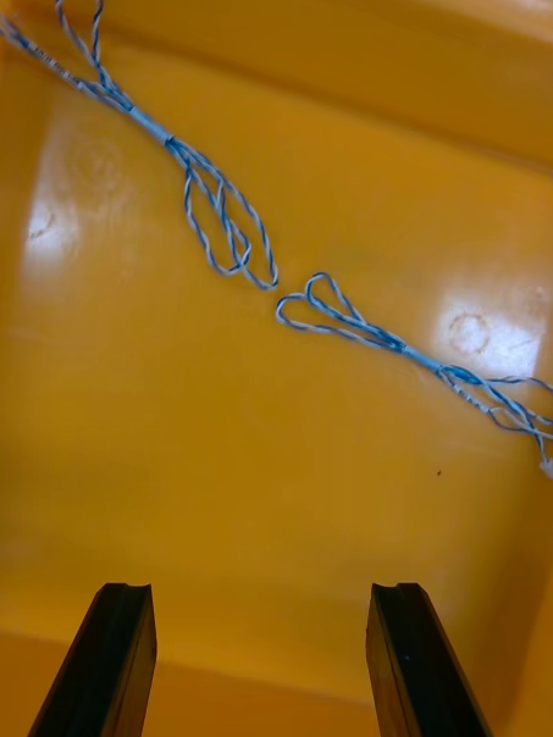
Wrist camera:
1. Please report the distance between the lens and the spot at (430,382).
9in
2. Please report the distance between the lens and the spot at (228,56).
8in
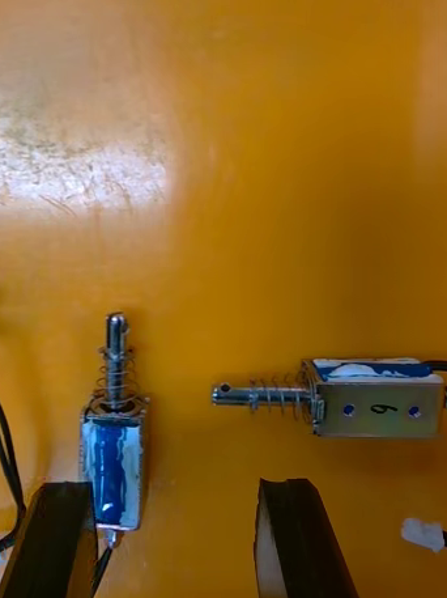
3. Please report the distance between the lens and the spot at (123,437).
5in
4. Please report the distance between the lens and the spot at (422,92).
5in
